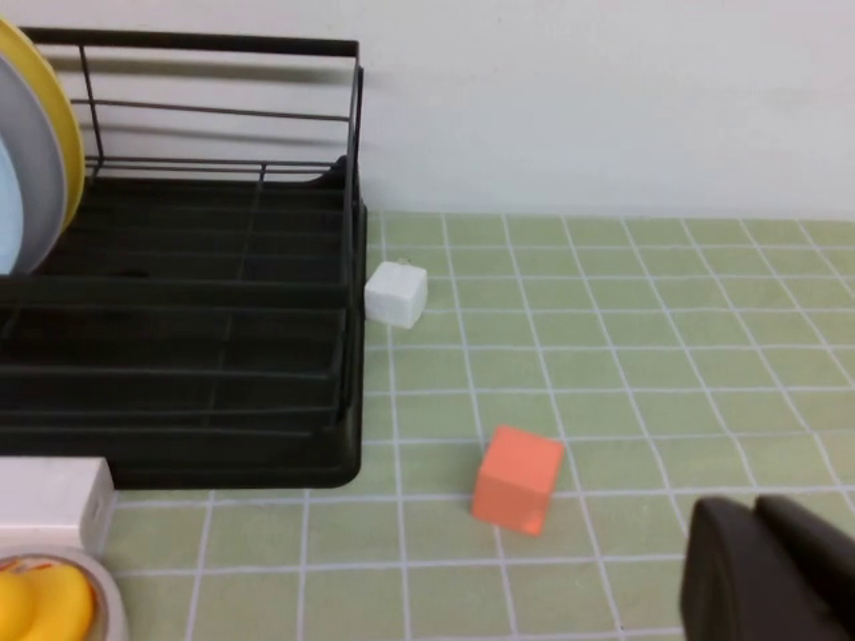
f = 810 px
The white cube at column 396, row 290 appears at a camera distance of 54.9 cm.
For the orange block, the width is 3.7 cm.
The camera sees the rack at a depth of 50.6 cm.
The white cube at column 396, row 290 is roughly 4.4 cm across.
